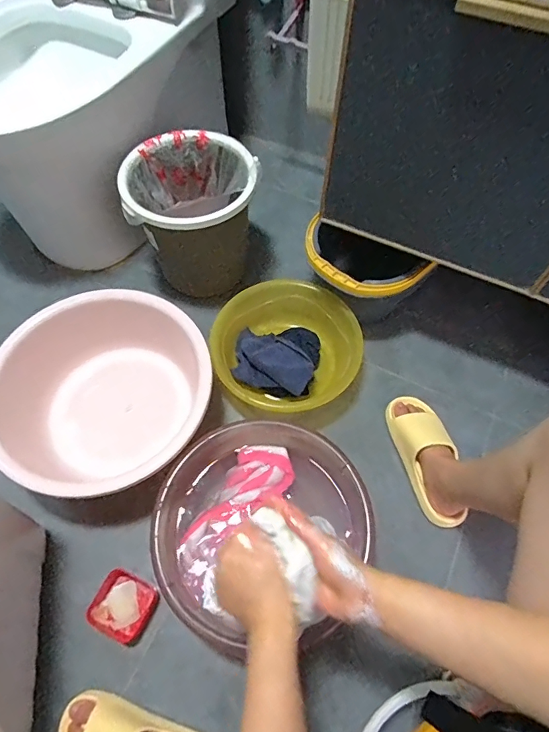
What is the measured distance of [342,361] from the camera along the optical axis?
88.1cm

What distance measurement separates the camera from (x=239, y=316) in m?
0.901

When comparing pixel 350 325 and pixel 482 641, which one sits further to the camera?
pixel 350 325

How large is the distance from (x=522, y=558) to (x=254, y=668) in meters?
0.271

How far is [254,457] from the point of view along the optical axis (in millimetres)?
766

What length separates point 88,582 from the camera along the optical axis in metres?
0.722

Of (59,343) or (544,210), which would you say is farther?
(59,343)

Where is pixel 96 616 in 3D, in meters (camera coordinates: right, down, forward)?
(-0.284, 0.399, 0.690)

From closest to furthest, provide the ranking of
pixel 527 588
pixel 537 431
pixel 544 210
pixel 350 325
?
pixel 527 588 → pixel 537 431 → pixel 544 210 → pixel 350 325

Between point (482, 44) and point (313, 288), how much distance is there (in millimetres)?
477

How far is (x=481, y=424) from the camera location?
2.909ft

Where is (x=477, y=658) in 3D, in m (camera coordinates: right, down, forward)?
(0.167, 0.241, 0.357)

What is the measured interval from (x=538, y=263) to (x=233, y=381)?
0.556m

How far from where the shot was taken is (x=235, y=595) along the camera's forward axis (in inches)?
17.01

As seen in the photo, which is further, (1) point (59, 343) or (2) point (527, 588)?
(1) point (59, 343)

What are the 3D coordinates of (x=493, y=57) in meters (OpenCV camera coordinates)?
(0.257, -0.361, 0.506)

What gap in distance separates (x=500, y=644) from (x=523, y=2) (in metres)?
0.597

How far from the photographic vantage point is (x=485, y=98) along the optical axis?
1.828 ft

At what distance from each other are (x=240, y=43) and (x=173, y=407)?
864mm

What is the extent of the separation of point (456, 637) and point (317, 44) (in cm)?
75.7

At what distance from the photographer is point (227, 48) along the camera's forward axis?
103.4cm

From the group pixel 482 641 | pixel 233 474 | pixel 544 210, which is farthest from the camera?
pixel 233 474

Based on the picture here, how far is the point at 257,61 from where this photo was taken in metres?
1.044
